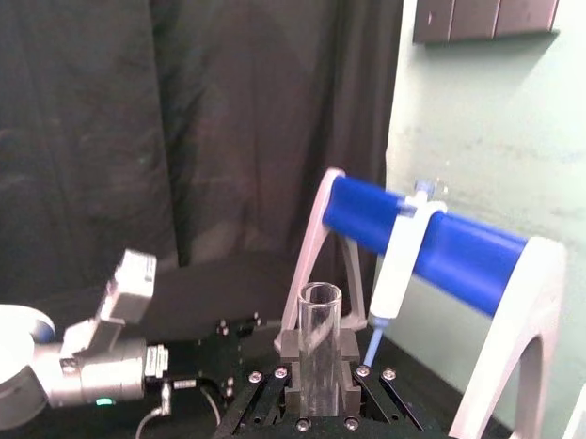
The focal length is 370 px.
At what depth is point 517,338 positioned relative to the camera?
282 millimetres

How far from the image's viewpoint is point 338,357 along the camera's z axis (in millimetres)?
142

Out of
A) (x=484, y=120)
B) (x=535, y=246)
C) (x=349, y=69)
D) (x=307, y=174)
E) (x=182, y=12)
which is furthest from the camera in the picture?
(x=307, y=174)

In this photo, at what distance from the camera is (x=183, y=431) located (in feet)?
1.389

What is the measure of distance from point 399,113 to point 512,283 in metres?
0.639

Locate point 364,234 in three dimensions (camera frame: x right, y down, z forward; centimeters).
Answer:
(8.4, 1.8, 43.8)

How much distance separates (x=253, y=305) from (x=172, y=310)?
0.468 feet

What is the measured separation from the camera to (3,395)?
29.6 cm

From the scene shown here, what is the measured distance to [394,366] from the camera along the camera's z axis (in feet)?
1.789

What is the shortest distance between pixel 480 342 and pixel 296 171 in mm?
543

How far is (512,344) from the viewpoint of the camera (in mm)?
283

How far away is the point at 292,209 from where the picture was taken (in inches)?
34.26

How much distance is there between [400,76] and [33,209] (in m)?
0.776

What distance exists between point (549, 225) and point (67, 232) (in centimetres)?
85.4

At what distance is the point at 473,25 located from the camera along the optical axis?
0.644 m

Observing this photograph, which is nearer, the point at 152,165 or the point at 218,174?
the point at 152,165

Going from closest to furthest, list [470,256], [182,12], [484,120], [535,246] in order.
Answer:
1. [535,246]
2. [470,256]
3. [182,12]
4. [484,120]

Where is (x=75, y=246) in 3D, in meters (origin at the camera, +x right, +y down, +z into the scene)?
(-0.405, 0.051, 0.683)

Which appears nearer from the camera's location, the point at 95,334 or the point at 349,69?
the point at 95,334

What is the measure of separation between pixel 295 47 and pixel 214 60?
0.165 m

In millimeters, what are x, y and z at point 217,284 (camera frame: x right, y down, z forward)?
(-151, 130, 739)

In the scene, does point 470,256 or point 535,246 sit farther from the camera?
point 470,256

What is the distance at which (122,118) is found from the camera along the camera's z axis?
63.7cm
